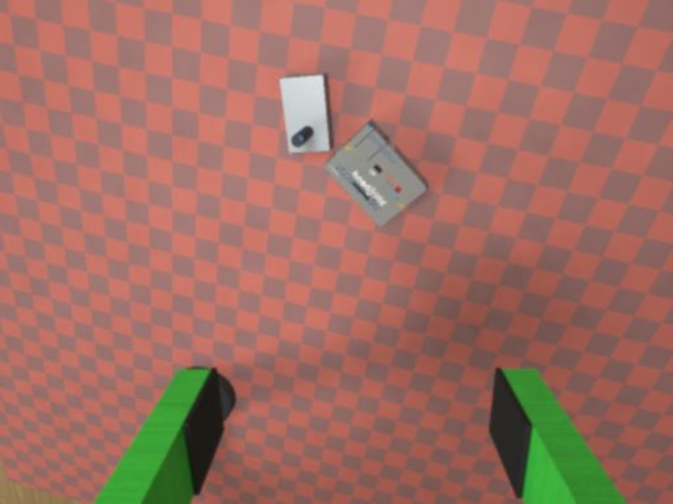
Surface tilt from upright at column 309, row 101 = 90°
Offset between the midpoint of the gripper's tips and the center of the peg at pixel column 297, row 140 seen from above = 9.0cm
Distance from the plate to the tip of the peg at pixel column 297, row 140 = 4.0cm
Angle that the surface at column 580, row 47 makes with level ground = 0°
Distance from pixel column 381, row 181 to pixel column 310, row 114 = 9.1cm
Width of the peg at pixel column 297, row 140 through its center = 1.2cm
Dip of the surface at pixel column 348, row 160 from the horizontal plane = 0°
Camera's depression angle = 62°
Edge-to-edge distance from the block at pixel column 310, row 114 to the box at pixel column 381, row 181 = 0.5cm
